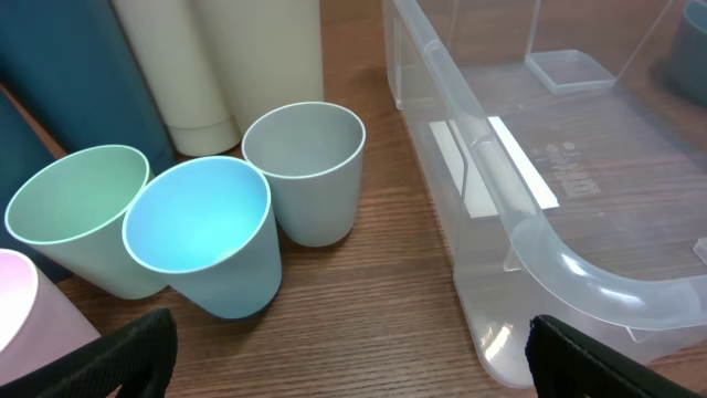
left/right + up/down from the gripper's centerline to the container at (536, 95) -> 19.5 cm right / 0.4 cm up.
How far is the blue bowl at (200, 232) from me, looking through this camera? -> About 23.1 cm.
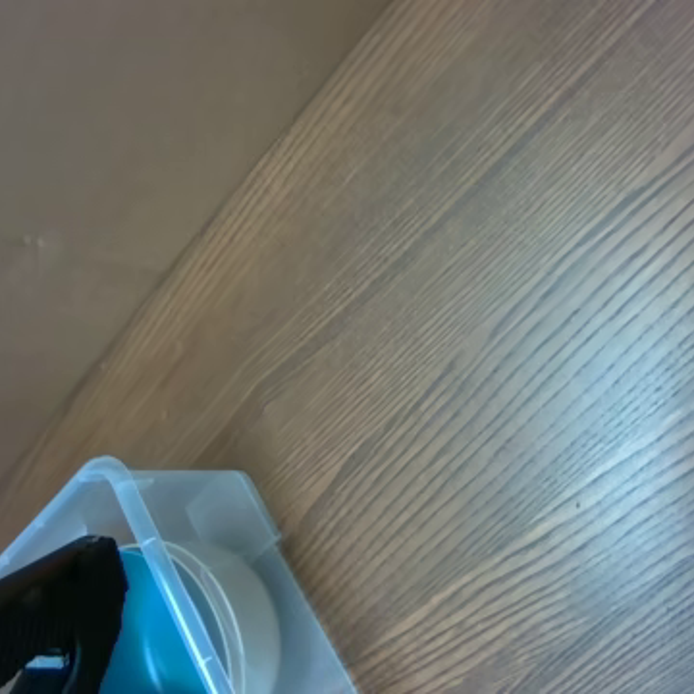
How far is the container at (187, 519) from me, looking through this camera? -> About 48.9 cm.
